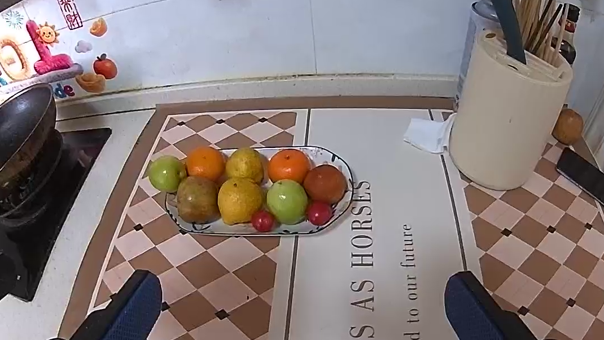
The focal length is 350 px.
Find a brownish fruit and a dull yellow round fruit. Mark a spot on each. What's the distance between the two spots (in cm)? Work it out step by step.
Brownish fruit: at (324, 184), depth ≈ 45.1 cm
Dull yellow round fruit: at (240, 199), depth ≈ 43.8 cm
Difference in the image plane ≈ 11.0 cm
Depth difference = 45.1 − 43.8 = 1.3 cm
Distance = √(difference in the image plane² + depth difference²) = √(11.0² + 1.3²) = 11.1 cm
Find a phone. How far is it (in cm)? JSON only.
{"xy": [572, 166], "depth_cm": 48.1}
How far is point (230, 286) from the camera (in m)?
0.424
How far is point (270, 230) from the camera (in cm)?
44.7
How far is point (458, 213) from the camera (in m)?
0.462
